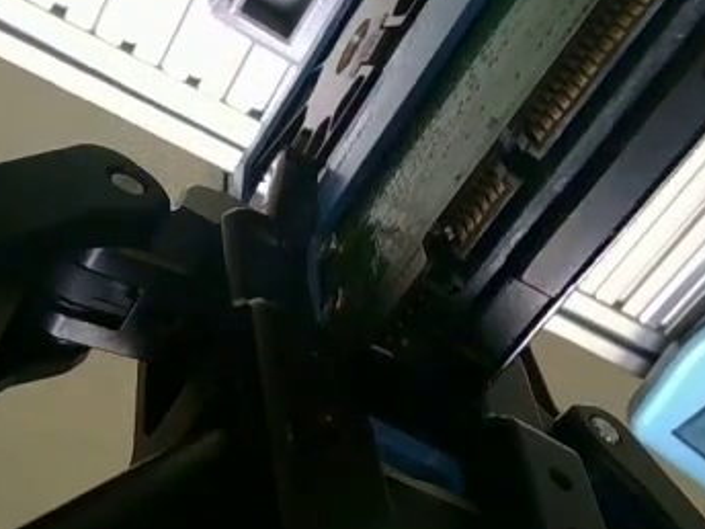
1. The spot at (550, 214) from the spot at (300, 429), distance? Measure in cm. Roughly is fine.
4
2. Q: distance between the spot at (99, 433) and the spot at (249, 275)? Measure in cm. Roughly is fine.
161
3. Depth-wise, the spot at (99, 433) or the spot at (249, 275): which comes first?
spot at (249, 275)
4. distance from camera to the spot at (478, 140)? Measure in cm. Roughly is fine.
10
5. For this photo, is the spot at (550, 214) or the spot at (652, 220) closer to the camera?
spot at (550, 214)
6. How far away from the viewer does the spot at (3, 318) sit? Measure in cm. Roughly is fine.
9
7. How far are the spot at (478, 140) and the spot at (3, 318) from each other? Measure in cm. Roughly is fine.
6
